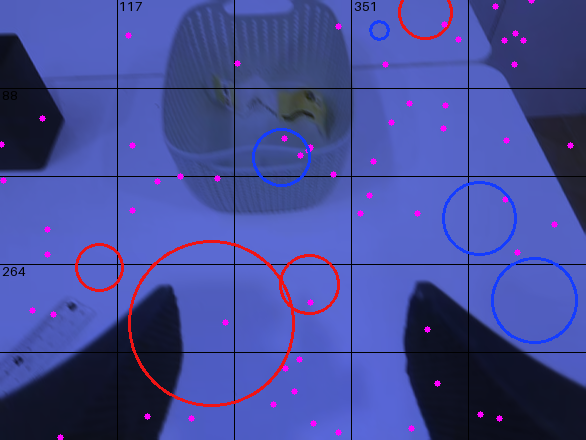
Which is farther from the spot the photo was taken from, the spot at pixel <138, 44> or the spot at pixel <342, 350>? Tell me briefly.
The spot at pixel <138, 44>.

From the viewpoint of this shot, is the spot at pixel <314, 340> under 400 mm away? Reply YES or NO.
YES

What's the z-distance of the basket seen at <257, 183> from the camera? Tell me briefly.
It's 355 mm away.

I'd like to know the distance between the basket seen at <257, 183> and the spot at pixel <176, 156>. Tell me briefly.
Around 65 mm, point to point.

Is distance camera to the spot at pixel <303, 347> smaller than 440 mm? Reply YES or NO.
YES

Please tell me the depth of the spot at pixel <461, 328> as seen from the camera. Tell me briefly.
I'd say 92 mm.

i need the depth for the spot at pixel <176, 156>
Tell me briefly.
Somewhere near 336 mm.

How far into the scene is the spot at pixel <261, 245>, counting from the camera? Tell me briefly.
It's about 390 mm away.

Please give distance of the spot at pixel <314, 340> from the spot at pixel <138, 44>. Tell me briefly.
I'd say 429 mm.

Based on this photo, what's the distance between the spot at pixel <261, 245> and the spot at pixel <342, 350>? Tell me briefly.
About 112 mm.

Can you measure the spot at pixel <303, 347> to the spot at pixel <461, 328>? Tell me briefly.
~259 mm

